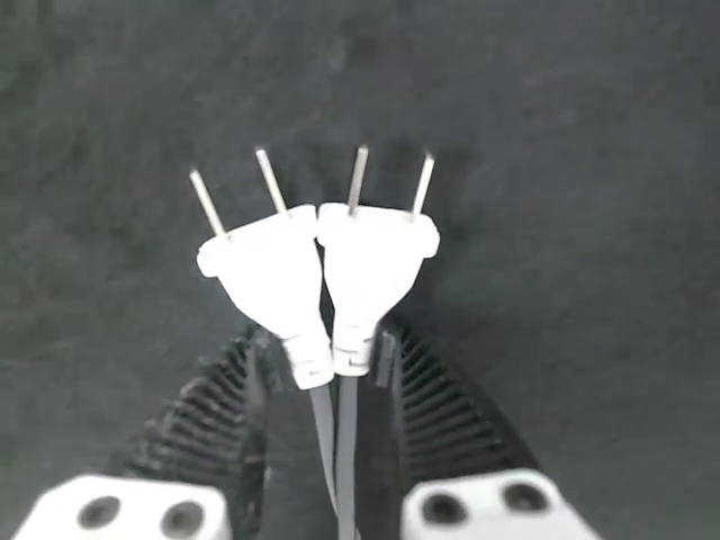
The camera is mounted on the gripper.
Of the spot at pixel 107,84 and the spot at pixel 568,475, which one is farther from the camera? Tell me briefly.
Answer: The spot at pixel 568,475 is further.
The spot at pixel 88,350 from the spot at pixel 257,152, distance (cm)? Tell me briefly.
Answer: ~7.6 cm
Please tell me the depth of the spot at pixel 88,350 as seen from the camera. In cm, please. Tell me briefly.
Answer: Roughly 14.0 cm from the viewpoint.
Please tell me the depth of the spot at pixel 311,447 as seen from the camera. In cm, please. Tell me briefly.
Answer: That's 14.9 cm.
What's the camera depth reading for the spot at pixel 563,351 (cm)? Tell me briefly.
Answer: Around 12.9 cm.
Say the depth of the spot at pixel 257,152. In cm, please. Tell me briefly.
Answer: The camera is 11.0 cm from the spot at pixel 257,152.
